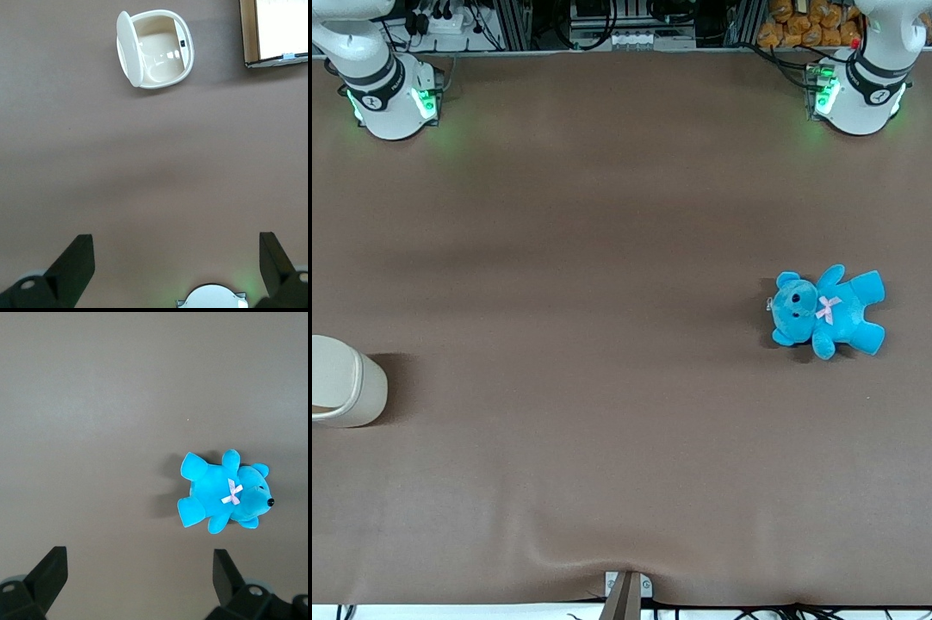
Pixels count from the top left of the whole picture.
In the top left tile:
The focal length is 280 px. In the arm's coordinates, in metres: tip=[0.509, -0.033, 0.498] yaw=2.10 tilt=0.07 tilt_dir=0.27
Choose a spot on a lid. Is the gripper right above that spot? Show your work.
Lid: at (126, 49)
Going straight down, the gripper lands at: (197, 114)
Offset right in the picture ≈ -0.115 m
Offset up in the picture ≈ 0.134 m
Picture right, in the arm's axes = (cos(yaw), sin(yaw)) = (cos(2.10), sin(2.10)) = (-0.505, 0.863)
Picture up, in the arm's axes = (-sin(yaw), cos(yaw)) = (-0.863, -0.505)
Move = offset right · picture right + offset up · picture up = -0.115 · (-0.505, 0.863) + 0.134 · (-0.863, -0.505) = (-0.058, -0.167) m
Goal = tip + move = (0.509, -0.033) + (-0.058, -0.167) = (0.451, -0.200) m
Length of the move = √((-0.058)² + (-0.167)²) = 0.177 m
Lined up (within 0.02 m)? 0.177 ≥ 0.02, so no
